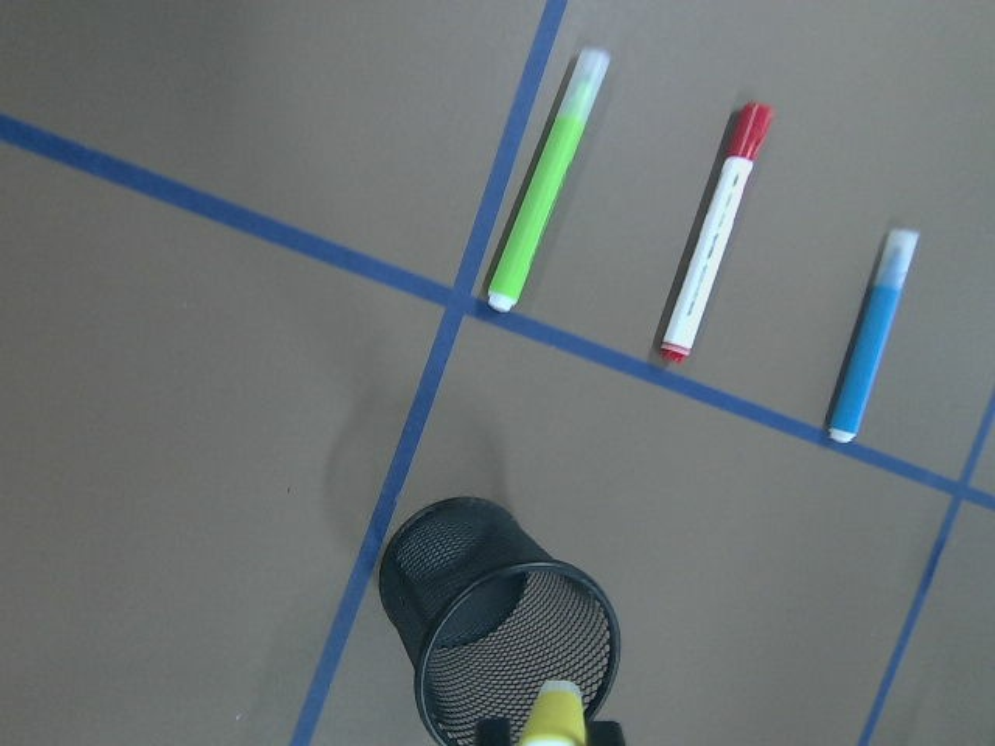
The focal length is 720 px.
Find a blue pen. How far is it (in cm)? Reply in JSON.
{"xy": [899, 247], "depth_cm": 44.4}
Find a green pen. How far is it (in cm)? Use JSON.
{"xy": [509, 278], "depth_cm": 35.9}
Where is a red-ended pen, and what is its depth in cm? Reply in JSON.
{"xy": [754, 120], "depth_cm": 39.4}
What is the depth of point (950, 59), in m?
0.446
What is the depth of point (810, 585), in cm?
47.5
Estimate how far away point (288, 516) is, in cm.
35.2
